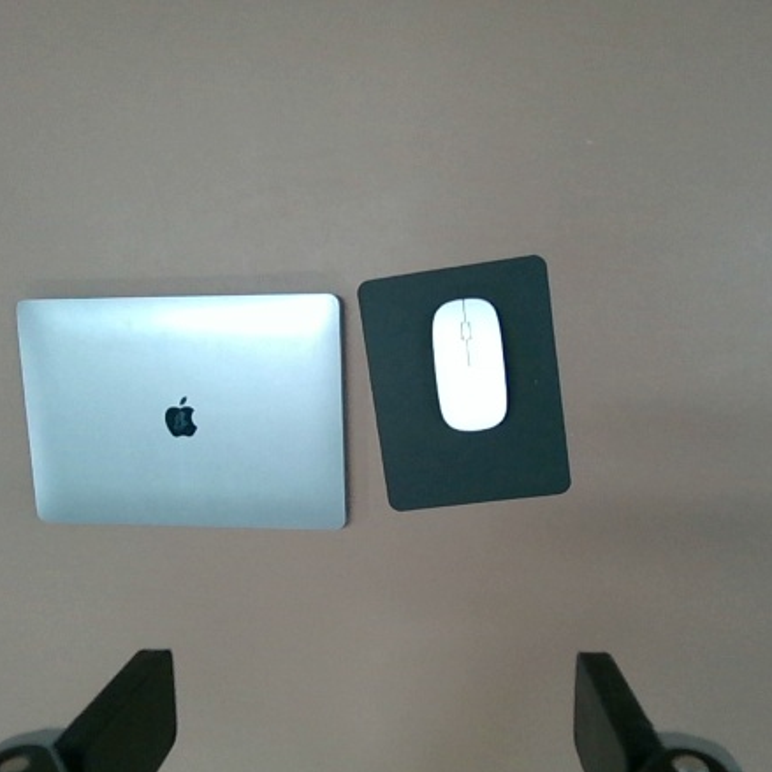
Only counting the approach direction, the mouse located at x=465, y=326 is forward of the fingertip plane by 425 mm.
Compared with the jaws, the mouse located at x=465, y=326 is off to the right.
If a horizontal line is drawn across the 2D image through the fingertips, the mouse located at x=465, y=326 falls above it.
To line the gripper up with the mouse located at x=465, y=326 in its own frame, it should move 50 mm to the right and 113 mm up.
